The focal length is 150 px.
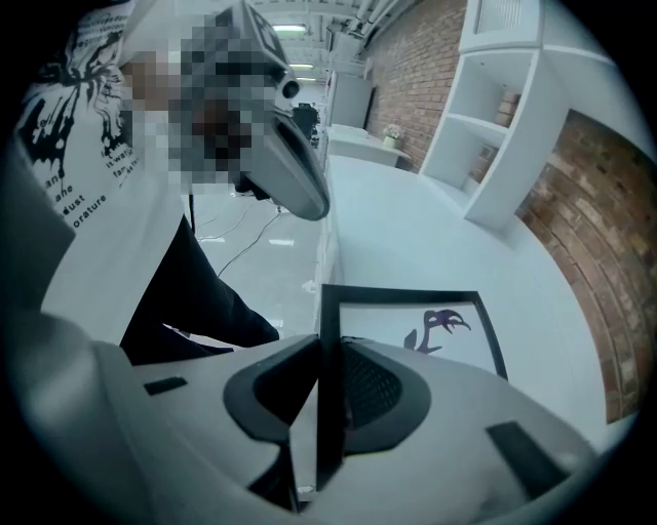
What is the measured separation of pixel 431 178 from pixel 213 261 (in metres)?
1.452

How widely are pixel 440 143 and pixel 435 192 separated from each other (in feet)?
0.667

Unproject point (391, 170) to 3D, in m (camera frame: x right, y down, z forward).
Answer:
(0.222, -0.305, 0.477)

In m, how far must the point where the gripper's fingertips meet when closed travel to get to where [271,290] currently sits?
0.958

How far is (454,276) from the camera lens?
0.185 meters

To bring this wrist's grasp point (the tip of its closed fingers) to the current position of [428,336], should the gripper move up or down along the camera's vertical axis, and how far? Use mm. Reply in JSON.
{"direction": "down", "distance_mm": 23}

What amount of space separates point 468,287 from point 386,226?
0.156 m

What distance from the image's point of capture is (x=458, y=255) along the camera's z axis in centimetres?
21.9

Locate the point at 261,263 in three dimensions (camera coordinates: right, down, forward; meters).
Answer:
(-0.499, 0.040, 1.098)

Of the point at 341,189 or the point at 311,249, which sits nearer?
the point at 341,189

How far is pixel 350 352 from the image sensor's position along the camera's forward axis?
0.091 metres

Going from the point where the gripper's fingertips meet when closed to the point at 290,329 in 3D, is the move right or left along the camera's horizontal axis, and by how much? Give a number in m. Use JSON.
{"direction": "left", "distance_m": 0.217}

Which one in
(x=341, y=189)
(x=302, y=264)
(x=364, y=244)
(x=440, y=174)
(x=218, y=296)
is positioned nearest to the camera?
(x=364, y=244)

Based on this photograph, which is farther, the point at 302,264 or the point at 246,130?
the point at 302,264

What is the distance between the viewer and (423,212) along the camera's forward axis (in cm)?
29.9

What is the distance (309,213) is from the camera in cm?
11.3

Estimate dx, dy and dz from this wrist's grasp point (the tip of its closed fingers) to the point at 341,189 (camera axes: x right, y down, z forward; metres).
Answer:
(0.034, -0.195, 0.197)

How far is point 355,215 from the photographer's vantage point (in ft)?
0.796

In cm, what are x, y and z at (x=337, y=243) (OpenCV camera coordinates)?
(1.2, -1.8, 19.9)

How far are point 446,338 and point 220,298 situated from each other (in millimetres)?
514

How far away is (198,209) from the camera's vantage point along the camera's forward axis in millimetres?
1401

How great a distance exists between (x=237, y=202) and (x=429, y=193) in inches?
70.93

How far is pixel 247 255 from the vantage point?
44.24 inches

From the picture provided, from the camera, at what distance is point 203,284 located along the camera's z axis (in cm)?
32.5

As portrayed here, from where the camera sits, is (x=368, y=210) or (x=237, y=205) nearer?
(x=368, y=210)

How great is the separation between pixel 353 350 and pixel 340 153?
1.161 m

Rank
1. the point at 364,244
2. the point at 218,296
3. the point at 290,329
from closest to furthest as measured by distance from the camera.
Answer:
the point at 364,244, the point at 218,296, the point at 290,329
